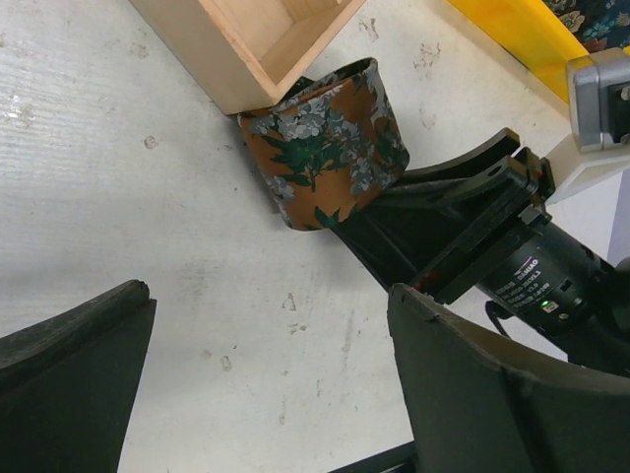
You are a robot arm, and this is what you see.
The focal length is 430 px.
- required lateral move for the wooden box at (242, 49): left
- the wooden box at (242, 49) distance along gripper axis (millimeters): 109
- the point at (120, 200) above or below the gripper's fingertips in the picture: above
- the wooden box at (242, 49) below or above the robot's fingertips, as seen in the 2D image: above
